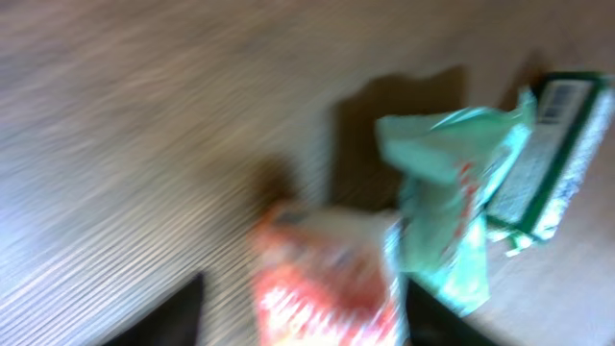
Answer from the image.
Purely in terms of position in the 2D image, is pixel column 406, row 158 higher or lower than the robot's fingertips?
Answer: higher
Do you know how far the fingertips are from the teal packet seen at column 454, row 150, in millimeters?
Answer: 90
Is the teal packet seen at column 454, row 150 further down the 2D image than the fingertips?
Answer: no
